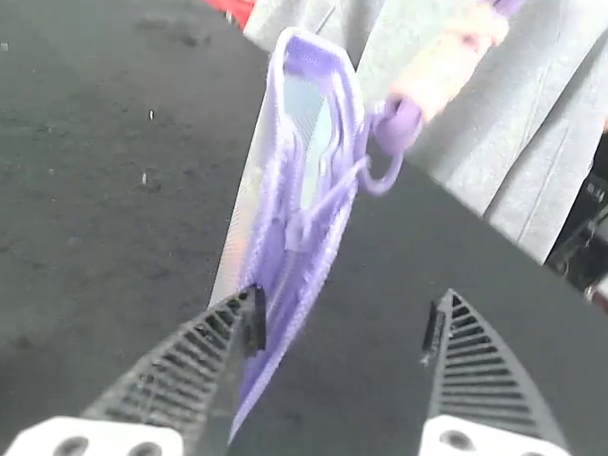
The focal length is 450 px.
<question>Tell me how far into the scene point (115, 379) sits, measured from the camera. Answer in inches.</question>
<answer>I'd say 10.6in.</answer>
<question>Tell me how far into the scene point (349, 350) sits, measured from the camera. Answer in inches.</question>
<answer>I'd say 13.0in.</answer>
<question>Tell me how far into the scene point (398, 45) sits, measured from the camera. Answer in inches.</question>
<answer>I'd say 22.7in.</answer>
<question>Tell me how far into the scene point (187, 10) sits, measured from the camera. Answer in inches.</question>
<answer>I'd say 25.4in.</answer>
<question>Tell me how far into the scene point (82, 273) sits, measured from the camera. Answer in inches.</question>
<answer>I'd say 12.2in.</answer>
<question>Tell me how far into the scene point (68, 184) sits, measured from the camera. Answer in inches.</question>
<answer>I'd say 14.2in.</answer>
